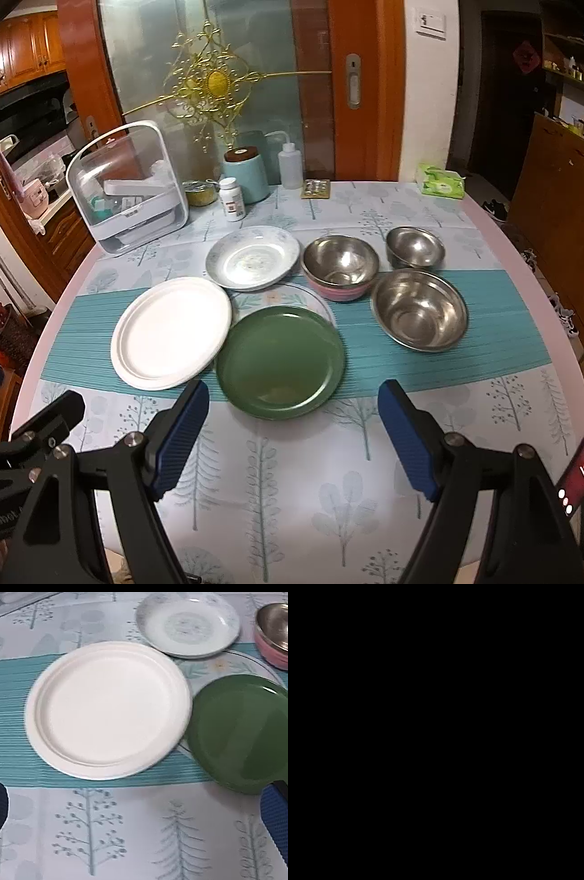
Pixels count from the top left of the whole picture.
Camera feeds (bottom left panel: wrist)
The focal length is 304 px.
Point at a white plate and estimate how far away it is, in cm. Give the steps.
Pixel: (109, 708)
Opposite edges: (25, 726), (190, 695)
Size in pixels = √((190 − 25)² + (726 − 695)²) = 168 px
Actual size ≈ 22.7 cm
Distance = focal length × actual size ÷ size in pixels = 304 × 22.7 ÷ 168 = 41.1 cm
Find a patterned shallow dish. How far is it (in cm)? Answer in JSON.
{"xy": [187, 627], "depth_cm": 49.7}
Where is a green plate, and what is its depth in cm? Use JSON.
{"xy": [249, 733], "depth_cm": 37.5}
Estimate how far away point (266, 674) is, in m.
0.437
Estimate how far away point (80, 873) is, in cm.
29.2
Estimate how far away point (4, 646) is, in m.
0.518
